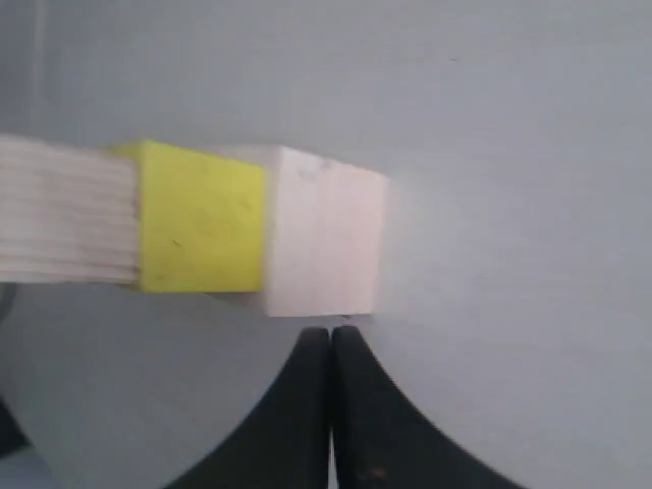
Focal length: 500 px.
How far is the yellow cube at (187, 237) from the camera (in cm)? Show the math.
Physical span: about 6.3 cm
Opposite edges: (187, 149), (187, 291)
Span in the image = 291 - 149 = 142 px
Depth = focal length * physical span / span in the image = 500 * 6.3 / 142 = 22.2 cm
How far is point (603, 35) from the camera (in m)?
0.224
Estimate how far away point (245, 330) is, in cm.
38.9
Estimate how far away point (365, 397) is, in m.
0.084
